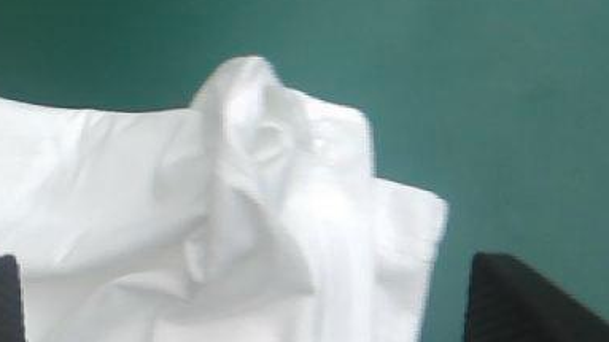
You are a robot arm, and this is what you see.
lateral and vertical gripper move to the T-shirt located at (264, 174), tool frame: 10 millimetres to the right and 50 millimetres down
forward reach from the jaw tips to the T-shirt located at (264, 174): 151 millimetres
